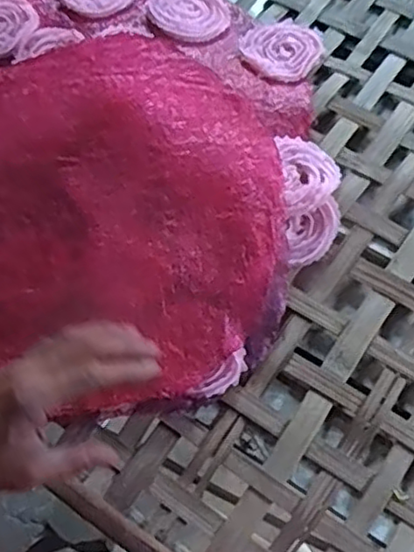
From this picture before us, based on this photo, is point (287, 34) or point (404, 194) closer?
point (404, 194)

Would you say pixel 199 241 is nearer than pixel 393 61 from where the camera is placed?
Yes

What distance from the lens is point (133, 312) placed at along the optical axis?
523 mm

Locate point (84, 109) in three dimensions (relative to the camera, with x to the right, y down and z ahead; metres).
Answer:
(-0.105, -0.142, 0.562)

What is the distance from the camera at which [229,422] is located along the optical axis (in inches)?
20.01

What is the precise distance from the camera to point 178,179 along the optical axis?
1.770 ft

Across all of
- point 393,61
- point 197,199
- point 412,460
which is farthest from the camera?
point 393,61

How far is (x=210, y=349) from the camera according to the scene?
51.4 cm

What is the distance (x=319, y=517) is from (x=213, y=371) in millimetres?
134

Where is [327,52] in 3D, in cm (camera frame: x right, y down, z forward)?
(11.3, -21.0, 62.5)

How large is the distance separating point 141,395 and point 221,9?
38.7cm

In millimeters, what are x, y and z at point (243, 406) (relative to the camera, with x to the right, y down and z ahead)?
(29, 103, 510)

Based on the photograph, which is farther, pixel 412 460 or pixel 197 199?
pixel 197 199

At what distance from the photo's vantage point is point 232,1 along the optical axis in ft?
2.20

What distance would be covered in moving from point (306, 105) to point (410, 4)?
0.16 m

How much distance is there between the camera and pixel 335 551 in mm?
468

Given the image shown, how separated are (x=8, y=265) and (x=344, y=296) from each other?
11.02 inches

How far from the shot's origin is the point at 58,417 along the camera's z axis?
0.51 m

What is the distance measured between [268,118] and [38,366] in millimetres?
298

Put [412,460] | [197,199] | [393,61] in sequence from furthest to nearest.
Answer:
[393,61]
[197,199]
[412,460]

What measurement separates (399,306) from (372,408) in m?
0.09

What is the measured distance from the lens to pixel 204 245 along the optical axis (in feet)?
1.74

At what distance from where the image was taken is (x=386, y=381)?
50.7 cm
